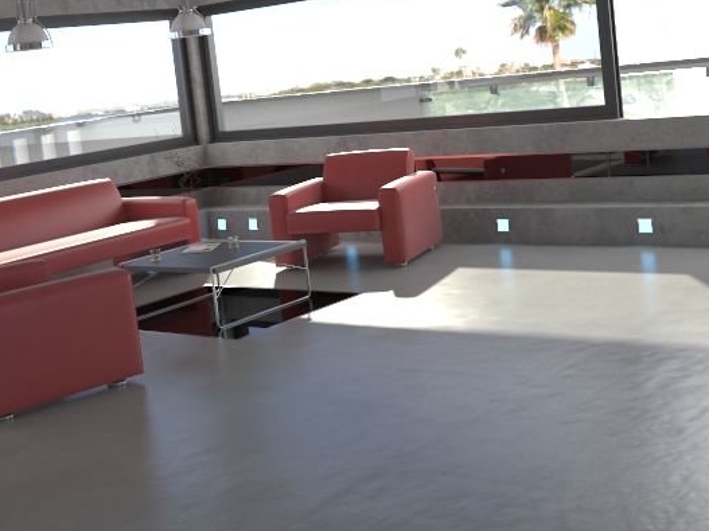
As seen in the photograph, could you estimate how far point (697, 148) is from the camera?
9.66 metres

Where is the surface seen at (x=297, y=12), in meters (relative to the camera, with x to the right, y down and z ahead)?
(-0.57, -2.56, 11.95)

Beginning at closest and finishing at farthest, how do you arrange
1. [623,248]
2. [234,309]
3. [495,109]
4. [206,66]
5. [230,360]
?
1. [230,360]
2. [234,309]
3. [623,248]
4. [495,109]
5. [206,66]

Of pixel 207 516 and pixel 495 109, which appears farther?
pixel 495 109

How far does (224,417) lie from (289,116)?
21.6ft

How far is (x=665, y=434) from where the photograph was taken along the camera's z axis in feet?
17.3

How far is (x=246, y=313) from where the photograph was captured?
8575mm

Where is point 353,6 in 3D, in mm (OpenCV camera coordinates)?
(-10, -2531, 11530)

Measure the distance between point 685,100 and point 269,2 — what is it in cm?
429

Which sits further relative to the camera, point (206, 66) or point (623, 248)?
point (206, 66)

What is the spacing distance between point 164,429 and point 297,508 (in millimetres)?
1410

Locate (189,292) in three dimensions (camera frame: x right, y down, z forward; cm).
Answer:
(-134, 22, 963)

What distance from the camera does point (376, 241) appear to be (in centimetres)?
1121

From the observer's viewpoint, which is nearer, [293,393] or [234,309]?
[293,393]

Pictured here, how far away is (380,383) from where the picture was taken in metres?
6.46

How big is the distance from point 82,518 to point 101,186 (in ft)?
20.2

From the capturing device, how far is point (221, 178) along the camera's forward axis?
1278 centimetres

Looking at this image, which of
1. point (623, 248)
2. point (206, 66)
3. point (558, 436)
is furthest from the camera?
point (206, 66)

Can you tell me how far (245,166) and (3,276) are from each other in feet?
17.6

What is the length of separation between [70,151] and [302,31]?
8.61 feet

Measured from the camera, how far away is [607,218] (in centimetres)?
982

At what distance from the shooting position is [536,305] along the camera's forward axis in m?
7.93

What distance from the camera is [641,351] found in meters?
6.60
